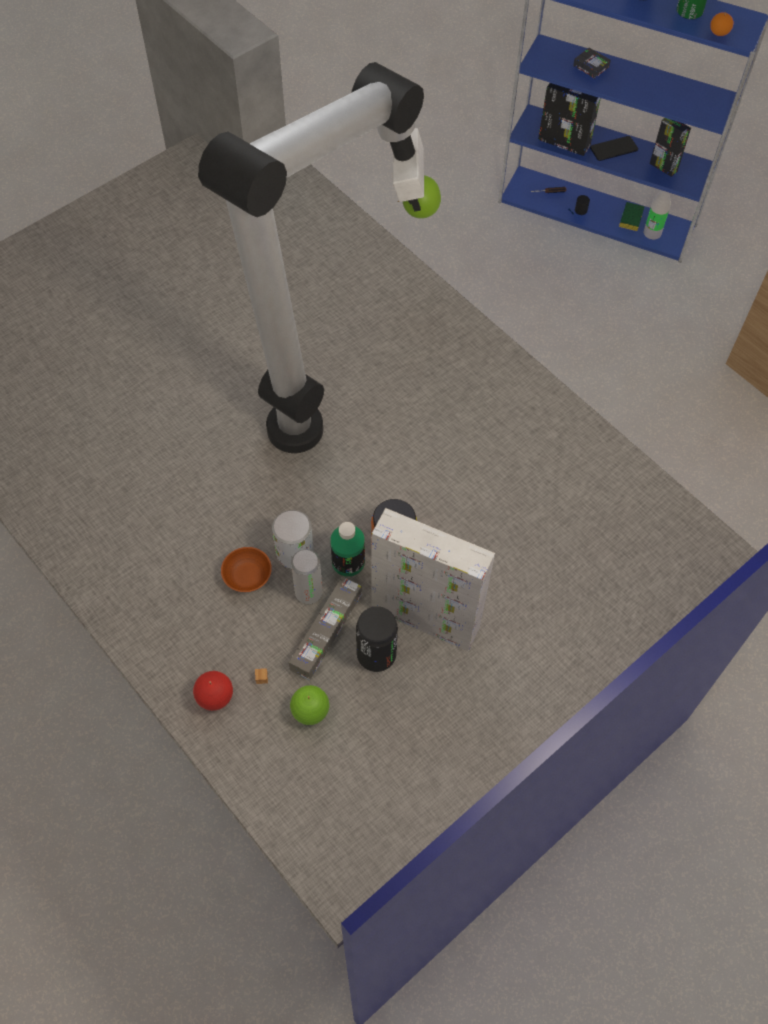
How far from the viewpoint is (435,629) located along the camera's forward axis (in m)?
2.07

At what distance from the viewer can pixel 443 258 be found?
3.70 metres

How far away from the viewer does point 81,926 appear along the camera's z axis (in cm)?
264.0

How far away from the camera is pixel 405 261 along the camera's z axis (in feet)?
8.43

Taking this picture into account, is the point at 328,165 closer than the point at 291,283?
No

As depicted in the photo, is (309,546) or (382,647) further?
(309,546)

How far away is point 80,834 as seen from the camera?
9.012 ft

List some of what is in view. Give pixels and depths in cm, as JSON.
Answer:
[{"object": "bowl", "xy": [246, 569], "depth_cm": 216.5}, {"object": "bottle", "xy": [347, 550], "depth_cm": 208.0}]

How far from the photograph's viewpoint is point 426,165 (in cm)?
391.3

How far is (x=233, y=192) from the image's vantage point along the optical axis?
1631mm

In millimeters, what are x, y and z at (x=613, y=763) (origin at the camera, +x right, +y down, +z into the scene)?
(478, 524, 2314)

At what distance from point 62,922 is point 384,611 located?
1.29 meters

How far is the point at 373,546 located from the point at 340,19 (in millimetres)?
3106

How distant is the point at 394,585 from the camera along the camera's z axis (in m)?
1.99

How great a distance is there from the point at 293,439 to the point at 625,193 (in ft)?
6.92

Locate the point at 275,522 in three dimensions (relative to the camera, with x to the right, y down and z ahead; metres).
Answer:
(-0.205, 0.020, 2.096)

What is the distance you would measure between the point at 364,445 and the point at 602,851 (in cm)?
121.1

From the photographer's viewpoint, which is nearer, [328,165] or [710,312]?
[710,312]
